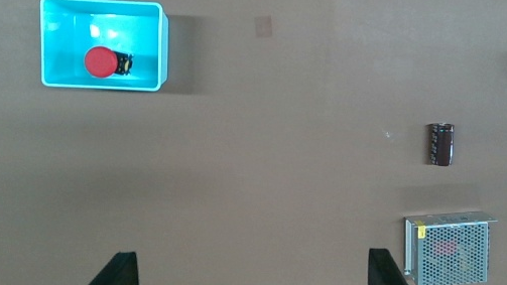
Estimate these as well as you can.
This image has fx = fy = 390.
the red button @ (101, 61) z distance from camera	47.5 cm
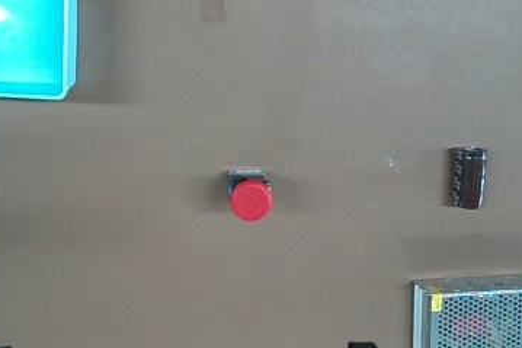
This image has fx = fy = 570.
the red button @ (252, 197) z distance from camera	52.0 cm
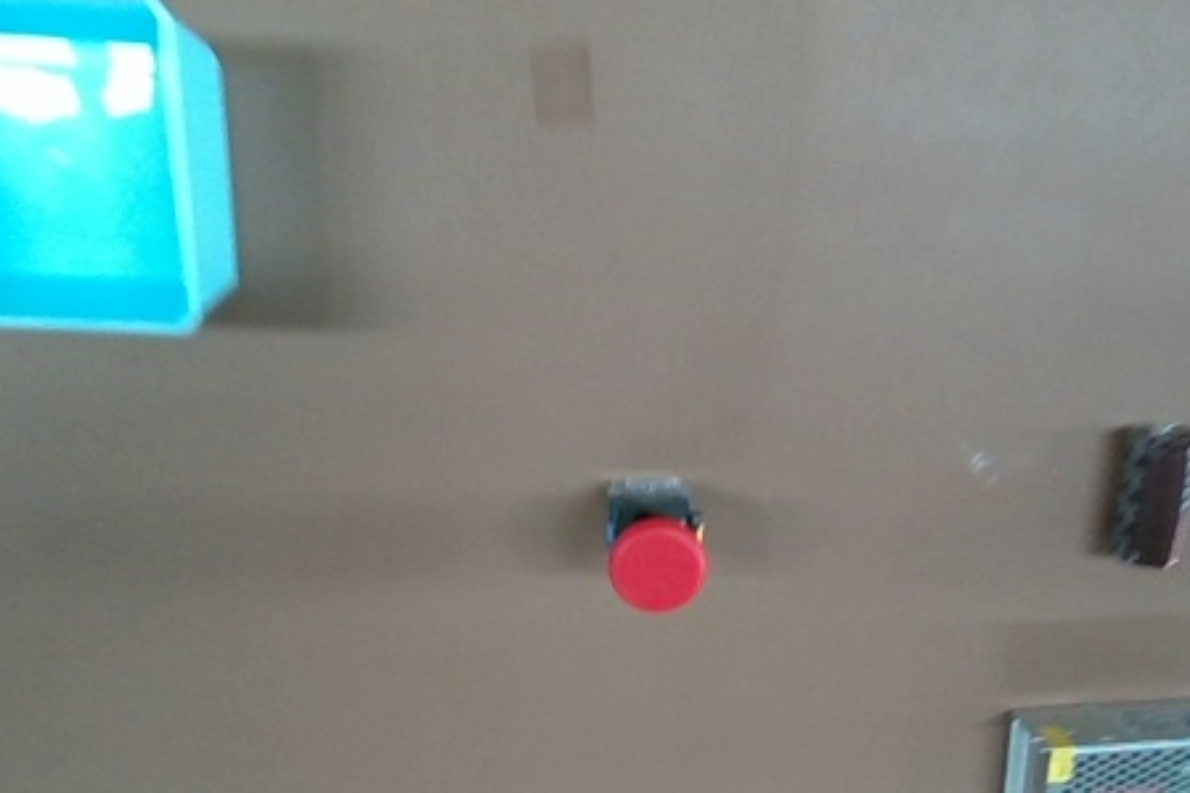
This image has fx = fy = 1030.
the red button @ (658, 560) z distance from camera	40.4 cm
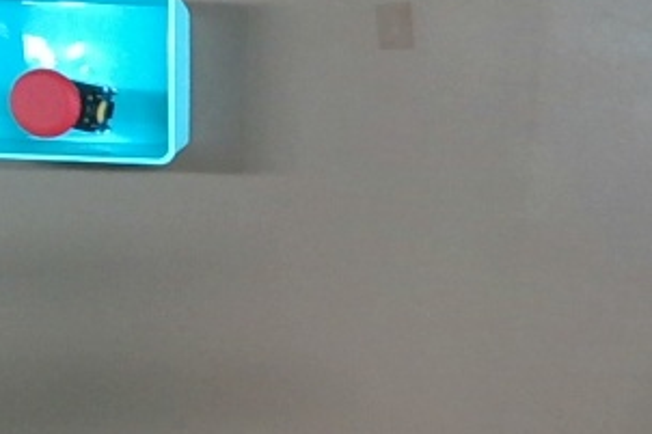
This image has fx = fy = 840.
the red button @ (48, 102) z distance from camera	47.3 cm
